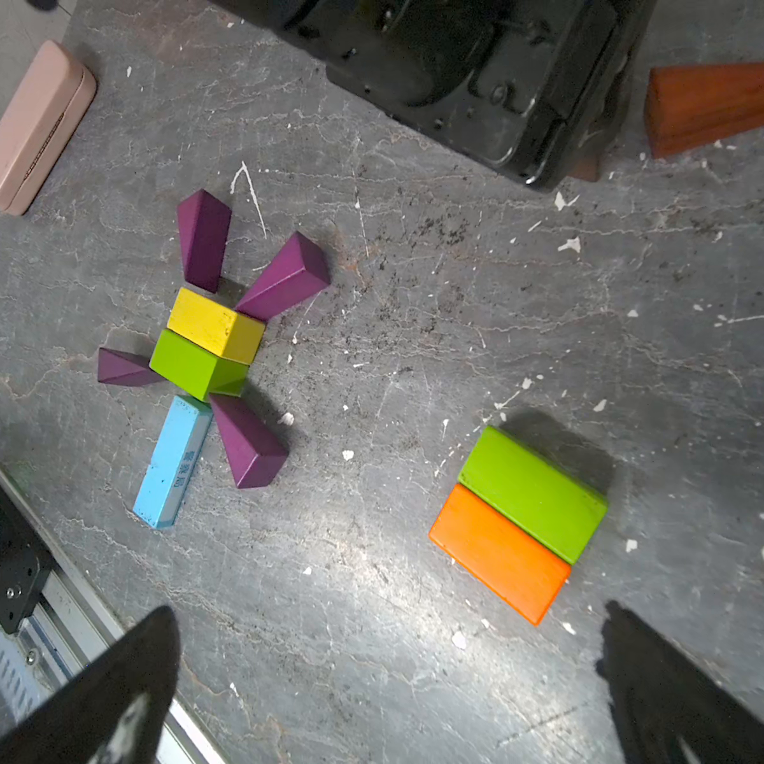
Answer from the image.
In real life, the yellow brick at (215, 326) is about 6.5 centimetres long.
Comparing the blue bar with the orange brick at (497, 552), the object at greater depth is the blue bar.
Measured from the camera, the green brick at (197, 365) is 28.3 centimetres away.
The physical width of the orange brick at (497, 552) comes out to 2.9 centimetres.
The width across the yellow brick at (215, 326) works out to 3.0 centimetres.
